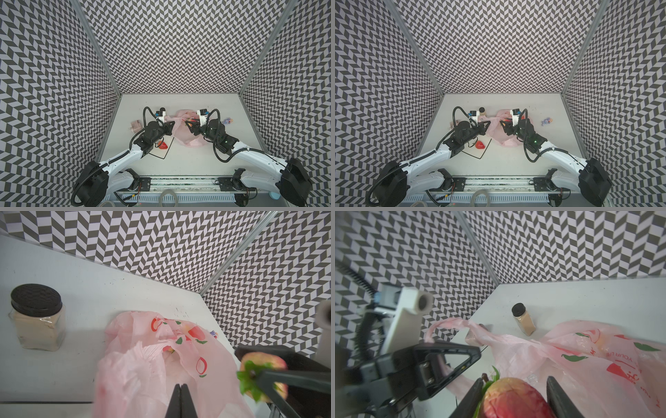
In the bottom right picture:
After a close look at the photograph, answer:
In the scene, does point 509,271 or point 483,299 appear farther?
point 483,299

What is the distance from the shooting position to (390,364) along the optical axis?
0.12 metres

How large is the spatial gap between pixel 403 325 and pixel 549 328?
34.9 cm

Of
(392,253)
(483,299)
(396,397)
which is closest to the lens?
(396,397)

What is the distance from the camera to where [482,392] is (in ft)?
0.29

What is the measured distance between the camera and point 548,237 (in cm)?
41.5

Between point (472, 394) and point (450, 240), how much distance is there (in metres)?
0.74

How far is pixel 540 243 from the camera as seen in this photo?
0.45 metres

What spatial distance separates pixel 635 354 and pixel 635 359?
0.42 inches

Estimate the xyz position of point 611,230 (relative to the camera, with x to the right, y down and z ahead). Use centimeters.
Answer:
(28.2, -23.1, 32.1)

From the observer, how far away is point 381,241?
0.44 meters

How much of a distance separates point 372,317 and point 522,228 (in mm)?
492

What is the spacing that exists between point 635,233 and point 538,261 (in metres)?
0.29

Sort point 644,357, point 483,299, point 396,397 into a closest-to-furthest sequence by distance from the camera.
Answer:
point 396,397 → point 644,357 → point 483,299

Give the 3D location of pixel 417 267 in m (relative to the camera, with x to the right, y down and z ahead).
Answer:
(-0.423, -0.221, 0.526)

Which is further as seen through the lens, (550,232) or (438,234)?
(438,234)

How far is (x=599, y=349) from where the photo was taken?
10.59 inches

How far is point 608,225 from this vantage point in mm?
318

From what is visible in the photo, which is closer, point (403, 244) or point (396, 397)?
point (396, 397)

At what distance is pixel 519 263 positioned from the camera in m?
0.57

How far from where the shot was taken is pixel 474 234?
60.4 cm

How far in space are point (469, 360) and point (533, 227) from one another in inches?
18.51

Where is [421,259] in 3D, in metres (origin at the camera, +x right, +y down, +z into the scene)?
(-0.408, -0.256, 0.531)
